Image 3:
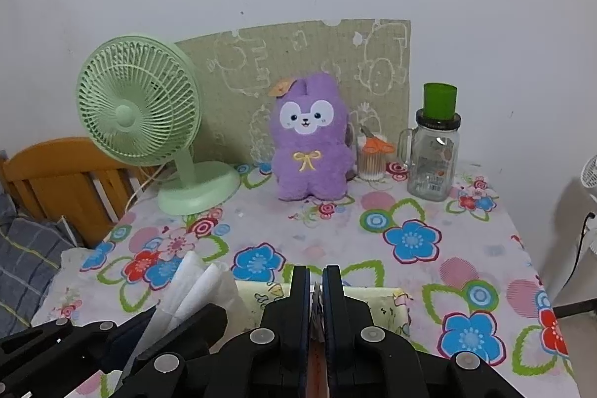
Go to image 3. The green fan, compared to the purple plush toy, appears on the left side in the image.
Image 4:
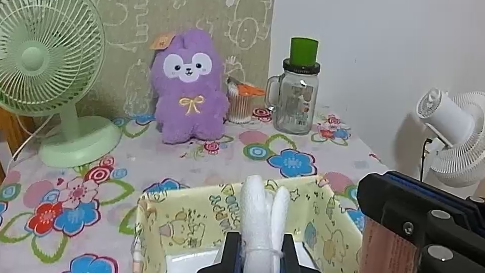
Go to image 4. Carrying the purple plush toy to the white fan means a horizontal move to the right in the frame.
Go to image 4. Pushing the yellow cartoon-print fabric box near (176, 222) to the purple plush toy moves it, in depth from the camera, farther
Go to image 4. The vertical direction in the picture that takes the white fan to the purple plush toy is up.
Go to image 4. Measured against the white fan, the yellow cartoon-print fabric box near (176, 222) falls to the left in the image.
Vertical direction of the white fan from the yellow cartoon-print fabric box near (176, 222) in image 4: up
